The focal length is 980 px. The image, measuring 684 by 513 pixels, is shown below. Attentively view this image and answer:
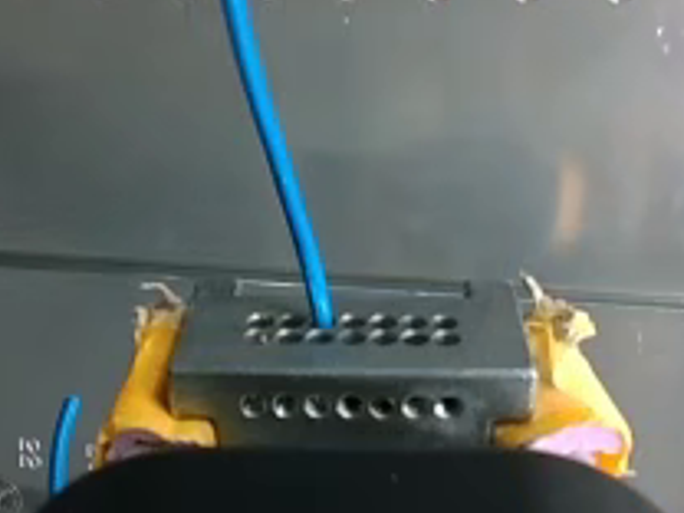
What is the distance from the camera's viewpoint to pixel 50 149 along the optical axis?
9.95 inches

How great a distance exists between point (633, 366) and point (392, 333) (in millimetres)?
133

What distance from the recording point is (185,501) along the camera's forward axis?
3.16 inches

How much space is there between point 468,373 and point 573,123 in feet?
0.418

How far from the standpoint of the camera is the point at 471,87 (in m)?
0.229

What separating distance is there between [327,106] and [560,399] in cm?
13.3

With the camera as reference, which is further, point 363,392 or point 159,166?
point 159,166

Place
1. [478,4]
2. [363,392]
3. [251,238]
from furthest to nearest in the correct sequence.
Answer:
[251,238] > [478,4] > [363,392]

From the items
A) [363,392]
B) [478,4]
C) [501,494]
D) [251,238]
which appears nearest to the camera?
[501,494]

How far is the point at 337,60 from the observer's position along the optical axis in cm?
23.4

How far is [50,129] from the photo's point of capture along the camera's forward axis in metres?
0.251

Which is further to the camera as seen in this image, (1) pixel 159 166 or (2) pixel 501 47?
(1) pixel 159 166

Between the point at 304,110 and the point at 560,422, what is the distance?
0.139 m

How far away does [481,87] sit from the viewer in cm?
22.9

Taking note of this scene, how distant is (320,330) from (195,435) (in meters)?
0.020

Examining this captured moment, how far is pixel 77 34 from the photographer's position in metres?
0.244

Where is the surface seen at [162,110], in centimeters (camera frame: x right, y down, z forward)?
(-4.4, -3.6, 24.5)

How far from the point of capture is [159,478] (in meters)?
0.083

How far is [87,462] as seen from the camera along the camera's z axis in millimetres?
272

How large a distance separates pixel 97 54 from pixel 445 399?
162 millimetres

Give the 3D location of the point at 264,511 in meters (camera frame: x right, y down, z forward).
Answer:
(-0.006, 0.021, 0.079)

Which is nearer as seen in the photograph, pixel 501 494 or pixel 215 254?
pixel 501 494

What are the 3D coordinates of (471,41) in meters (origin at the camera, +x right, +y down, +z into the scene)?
(0.030, -0.049, 0.227)
